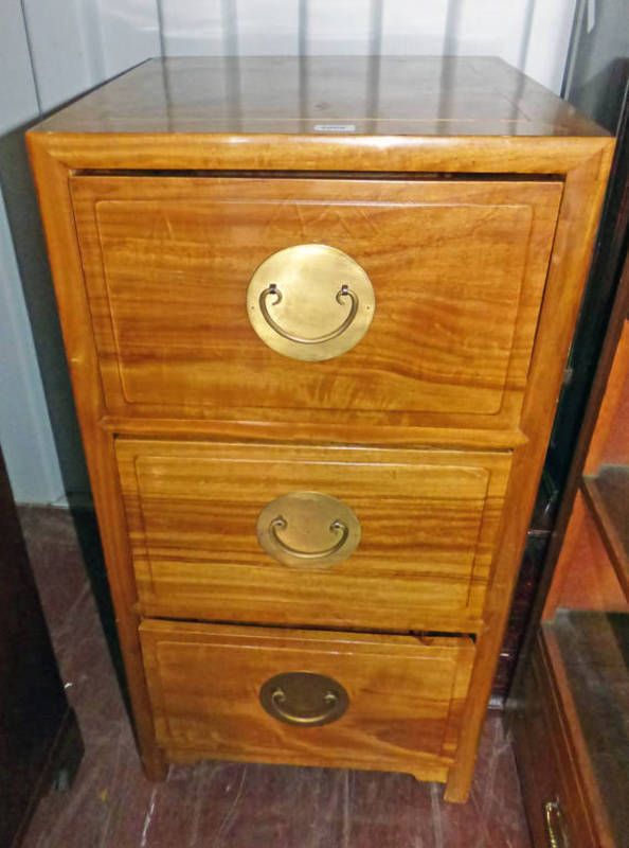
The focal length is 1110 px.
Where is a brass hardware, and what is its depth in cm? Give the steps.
Location: (310, 302)
Endpoints: (247, 297), (374, 306)
Size in pixels = √((374 - 247)² + (306 - 297)²) = 127 px
Real size ≈ 11.4 cm
Depth = focal length · real size / size in pixels = 1110 · 11.4 / 127 = 99.6 cm
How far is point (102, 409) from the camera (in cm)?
107.9
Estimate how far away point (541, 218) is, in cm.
95.6
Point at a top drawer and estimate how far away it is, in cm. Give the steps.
Location: (406, 260)
Endpoints: (88, 289), (541, 298)
Size in pixels = √((541 - 88)² + (298 - 289)²) = 453 px
Real size ≈ 40.7 cm
Depth = focal length · real size / size in pixels = 1110 · 40.7 / 453 = 99.7 cm
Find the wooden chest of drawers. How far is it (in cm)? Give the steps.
Location: (315, 387)
Endpoints: (309, 763), (325, 64)
Size in pixels = √((325 - 309)² + (763 - 64)²) = 699 px
Real size ≈ 66.7 cm
Depth = focal length · real size / size in pixels = 1110 · 66.7 / 699 = 105.9 cm
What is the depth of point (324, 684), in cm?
126.2
